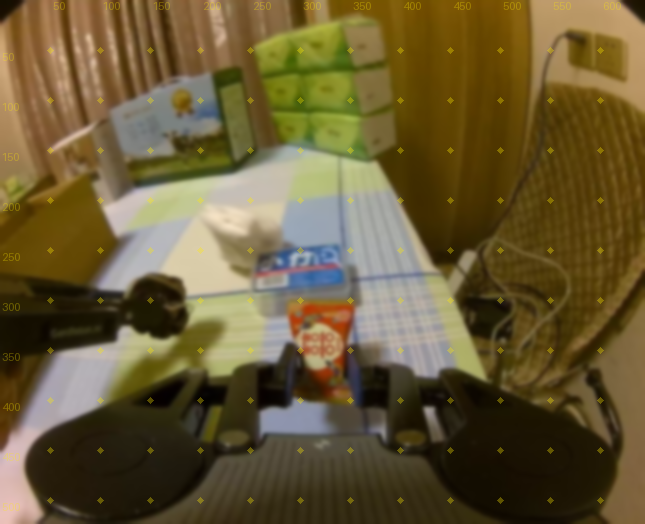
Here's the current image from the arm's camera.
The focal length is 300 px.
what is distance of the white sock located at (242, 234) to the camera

The white sock located at (242, 234) is at a depth of 24.1 centimeters.

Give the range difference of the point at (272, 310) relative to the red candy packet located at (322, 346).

The point at (272, 310) sits deeper in the scene than the red candy packet located at (322, 346), by 12.3 centimeters.

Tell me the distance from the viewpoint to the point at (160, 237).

From where the picture was taken, the point at (160, 237) is about 39.7 centimeters away.

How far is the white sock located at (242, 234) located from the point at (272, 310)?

The white sock located at (242, 234) and the point at (272, 310) sit about 7.0 centimeters from each other.

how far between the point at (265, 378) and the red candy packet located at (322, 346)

A string stretched from the point at (265, 378) to the red candy packet located at (322, 346) would measure 4.5 centimeters.

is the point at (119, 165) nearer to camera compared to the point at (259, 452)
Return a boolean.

false

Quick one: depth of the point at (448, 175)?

The point at (448, 175) lies at roughly 69.0 centimeters from the camera.

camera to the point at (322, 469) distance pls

Seen from the camera, the point at (322, 469) lies at a depth of 4.9 centimeters.

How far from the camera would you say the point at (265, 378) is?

The distance from the camera to the point at (265, 378) is 9.7 centimeters.

